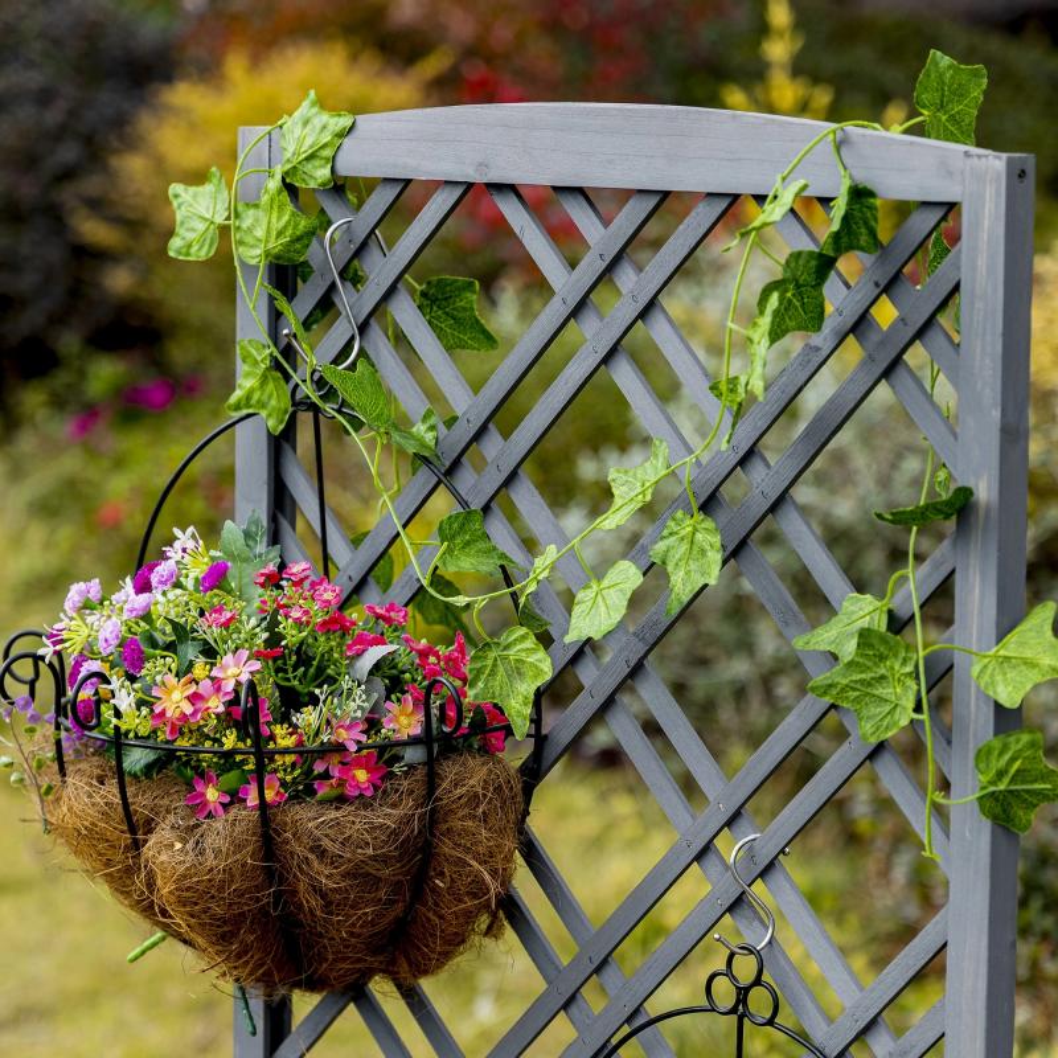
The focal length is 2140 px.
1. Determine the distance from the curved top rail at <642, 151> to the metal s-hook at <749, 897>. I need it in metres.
About 0.6 m.
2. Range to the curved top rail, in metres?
About 1.6 m.
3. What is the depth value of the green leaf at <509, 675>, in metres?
About 1.6 m.
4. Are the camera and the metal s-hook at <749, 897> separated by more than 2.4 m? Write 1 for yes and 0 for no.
0
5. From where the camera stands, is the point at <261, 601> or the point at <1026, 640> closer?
The point at <1026, 640>.
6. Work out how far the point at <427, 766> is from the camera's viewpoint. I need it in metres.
About 1.6 m.
